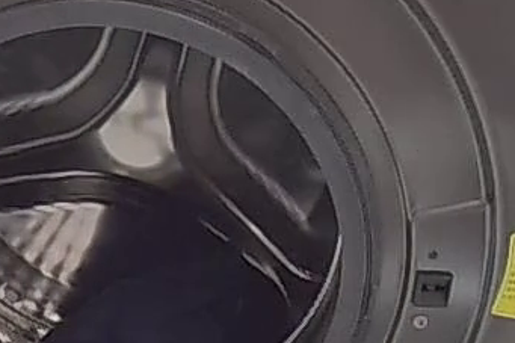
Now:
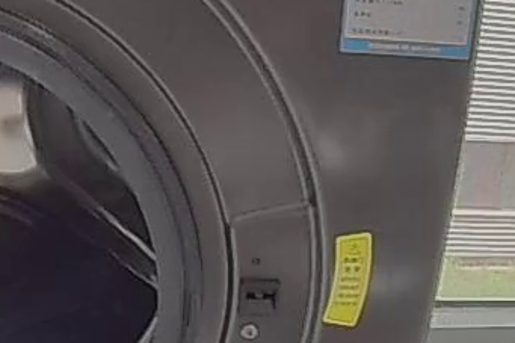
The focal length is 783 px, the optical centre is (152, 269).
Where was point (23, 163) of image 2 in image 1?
[153, 158]
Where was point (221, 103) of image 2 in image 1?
[413, 105]
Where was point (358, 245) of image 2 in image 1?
out of view
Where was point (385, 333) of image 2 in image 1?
out of view
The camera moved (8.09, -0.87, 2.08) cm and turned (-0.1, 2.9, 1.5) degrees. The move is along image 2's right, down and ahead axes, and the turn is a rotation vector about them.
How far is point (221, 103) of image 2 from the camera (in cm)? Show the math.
In image 1: (413, 105)
Lens distortion: too large to triangulate
Depth by eye ~ 38.2 cm
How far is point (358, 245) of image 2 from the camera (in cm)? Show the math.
In image 1: out of view, so can't triangulate
Depth by eye ~ 40.5 cm
